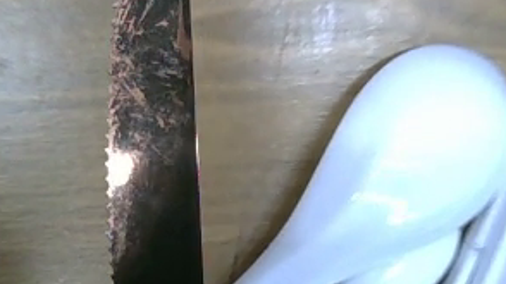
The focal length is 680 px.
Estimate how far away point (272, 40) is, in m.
0.171
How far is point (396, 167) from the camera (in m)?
0.159
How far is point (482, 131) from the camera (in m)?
0.159
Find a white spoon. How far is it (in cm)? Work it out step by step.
Location: (422, 147)
Endpoints: (322, 157), (427, 243)
Size in the image = √((427 - 322)² + (243 - 157)²) = 136 px
Actual size ≈ 3.4 cm
Distance = focal length · actual size / size in the image = 680 · 3.4 / 136 = 17.0 cm
